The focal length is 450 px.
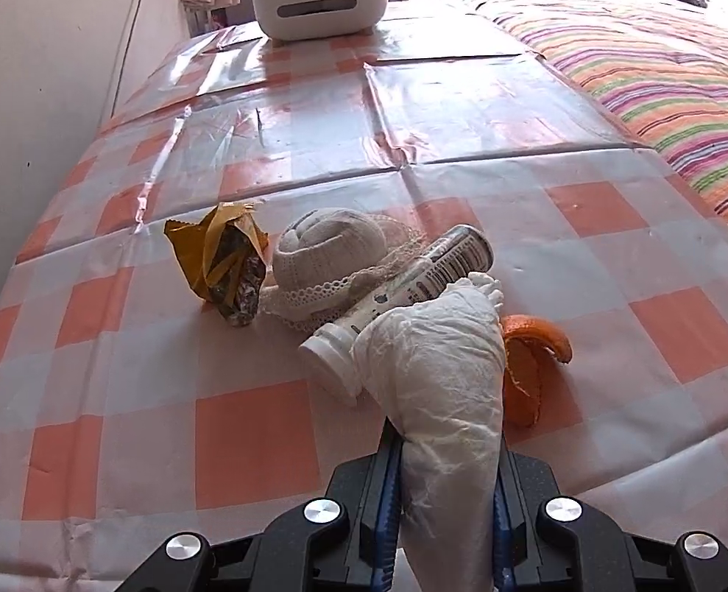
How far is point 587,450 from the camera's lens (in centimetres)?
16.2

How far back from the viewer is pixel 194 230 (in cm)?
23.8

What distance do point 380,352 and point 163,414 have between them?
0.146m

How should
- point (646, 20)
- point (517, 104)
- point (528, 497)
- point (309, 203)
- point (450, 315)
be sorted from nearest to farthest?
point (528, 497) → point (450, 315) → point (309, 203) → point (517, 104) → point (646, 20)

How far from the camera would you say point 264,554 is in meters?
0.068

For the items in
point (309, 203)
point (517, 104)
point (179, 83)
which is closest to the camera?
point (309, 203)

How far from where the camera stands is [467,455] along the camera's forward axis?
0.280ft

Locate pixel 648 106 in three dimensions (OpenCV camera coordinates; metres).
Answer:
(0.305, -0.218, 0.399)

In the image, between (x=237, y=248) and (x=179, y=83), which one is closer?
(x=237, y=248)

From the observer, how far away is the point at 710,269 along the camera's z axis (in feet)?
0.723

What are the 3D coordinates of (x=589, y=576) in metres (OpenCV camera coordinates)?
(0.033, 0.044, 0.054)

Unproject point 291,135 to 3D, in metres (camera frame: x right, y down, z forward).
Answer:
(-0.066, -0.139, 0.377)

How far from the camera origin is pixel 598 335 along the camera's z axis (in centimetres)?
20.0

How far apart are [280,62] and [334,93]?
0.164 m

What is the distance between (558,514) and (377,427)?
11.9 cm

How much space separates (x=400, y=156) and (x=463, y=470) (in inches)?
11.18

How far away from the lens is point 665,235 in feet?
0.804

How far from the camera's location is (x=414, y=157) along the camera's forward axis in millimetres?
327

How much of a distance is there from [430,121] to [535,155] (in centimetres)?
9.9

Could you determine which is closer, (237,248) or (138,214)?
(237,248)

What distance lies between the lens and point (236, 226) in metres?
0.206

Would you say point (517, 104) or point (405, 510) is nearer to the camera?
point (405, 510)

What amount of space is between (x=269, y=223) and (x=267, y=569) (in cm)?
24.9
